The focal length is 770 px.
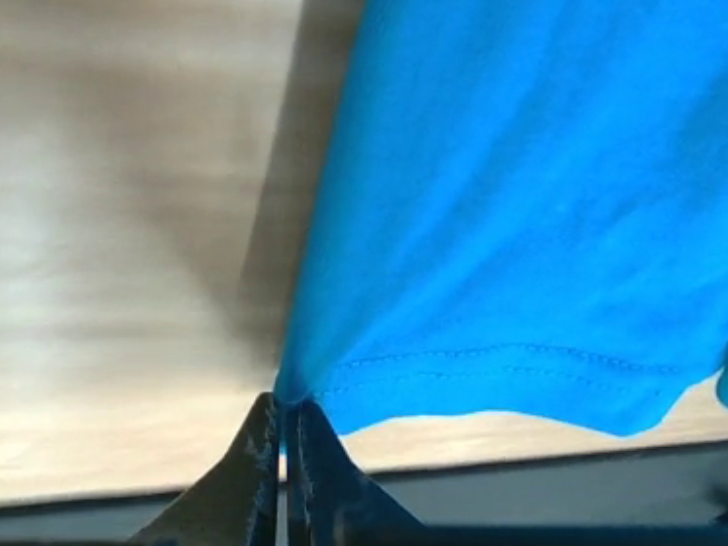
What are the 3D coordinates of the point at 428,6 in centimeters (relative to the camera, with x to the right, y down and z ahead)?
(0.8, -3.3, 9.9)

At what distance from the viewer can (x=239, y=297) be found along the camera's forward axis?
0.440 ft

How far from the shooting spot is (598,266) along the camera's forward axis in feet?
0.50

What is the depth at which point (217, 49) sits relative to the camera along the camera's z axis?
0.10 meters

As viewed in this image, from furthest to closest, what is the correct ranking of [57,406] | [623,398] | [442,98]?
[623,398], [57,406], [442,98]

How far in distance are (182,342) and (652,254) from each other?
9.2 cm

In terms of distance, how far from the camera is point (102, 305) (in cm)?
12.5

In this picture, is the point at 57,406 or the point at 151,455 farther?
the point at 151,455

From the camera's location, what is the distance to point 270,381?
15.7cm

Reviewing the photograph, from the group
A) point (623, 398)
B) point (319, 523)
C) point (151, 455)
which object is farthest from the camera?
point (623, 398)

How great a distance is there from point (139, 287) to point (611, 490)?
0.663ft

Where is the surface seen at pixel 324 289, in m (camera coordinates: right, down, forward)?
(-0.007, 0.003, 0.132)

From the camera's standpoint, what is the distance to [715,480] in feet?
0.95

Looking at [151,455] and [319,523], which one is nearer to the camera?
[319,523]

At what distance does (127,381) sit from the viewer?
14.3 cm

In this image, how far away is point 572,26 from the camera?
4.32 inches

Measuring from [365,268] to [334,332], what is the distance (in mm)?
16

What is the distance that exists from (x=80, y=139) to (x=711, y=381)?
7.37 inches

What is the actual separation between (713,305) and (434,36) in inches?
4.32

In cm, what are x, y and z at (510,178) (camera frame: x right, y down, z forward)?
(2.3, -1.5, 12.6)

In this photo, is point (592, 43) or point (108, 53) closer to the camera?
point (108, 53)

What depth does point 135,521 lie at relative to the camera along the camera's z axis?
183 millimetres

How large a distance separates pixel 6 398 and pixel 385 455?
0.322 feet
